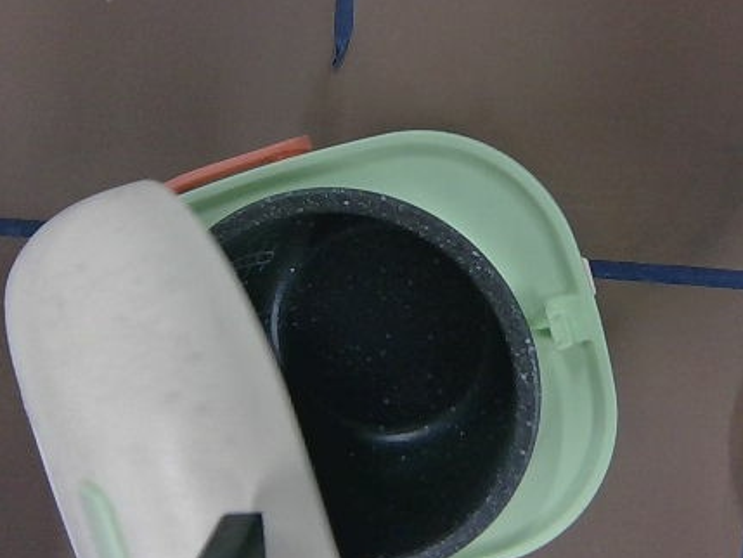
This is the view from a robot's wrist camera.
**Question:** With 40 cm more along my pointing direction, would I still be short of the black inner pot at x=388, y=373? True or false?
**Answer:** false

**Question:** How far do I shift left or right to line up with the black inner pot at x=388, y=373? Round it.
**Answer:** It's 4 cm to the left.

